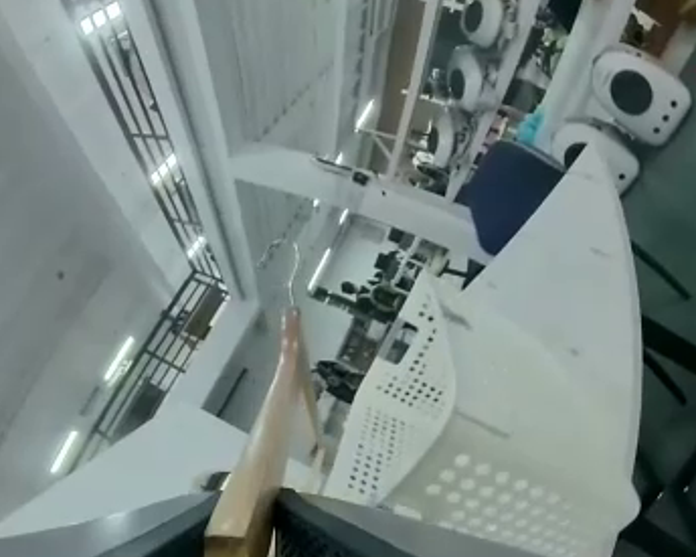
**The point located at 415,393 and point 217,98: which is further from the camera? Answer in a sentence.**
Given the point located at 415,393 and point 217,98, the farther one from the lens is point 217,98.

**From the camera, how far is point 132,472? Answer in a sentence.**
The depth of point 132,472 is 1.62 meters.

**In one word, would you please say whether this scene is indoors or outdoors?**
Indoors

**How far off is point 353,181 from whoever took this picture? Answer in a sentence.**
From the viewpoint of this photo, point 353,181 is 2.21 meters away.

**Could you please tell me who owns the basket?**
Sorry, the photo can't tell me.

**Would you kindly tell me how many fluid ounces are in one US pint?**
There are 16 US fluid ounces in one US pint.

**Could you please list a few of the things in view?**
Wooden hanger, white perforated basket, white table, dark blue chair

